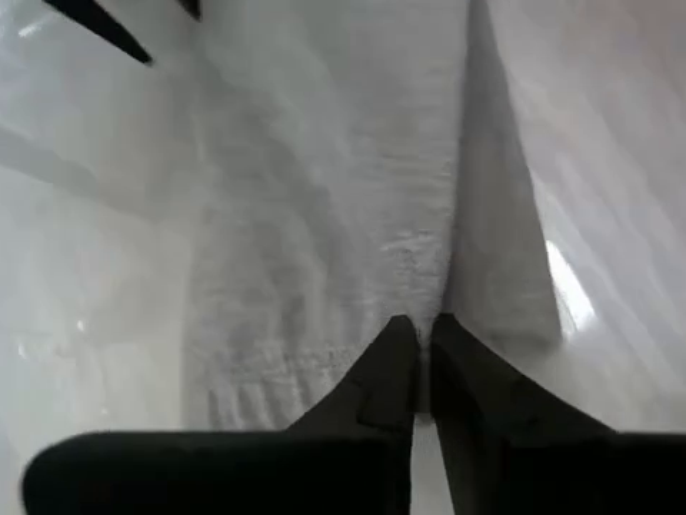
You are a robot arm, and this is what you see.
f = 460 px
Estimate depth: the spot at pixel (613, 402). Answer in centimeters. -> 12.3 cm.
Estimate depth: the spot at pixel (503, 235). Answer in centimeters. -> 14.3 cm.
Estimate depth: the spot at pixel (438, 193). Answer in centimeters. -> 14.9 cm.
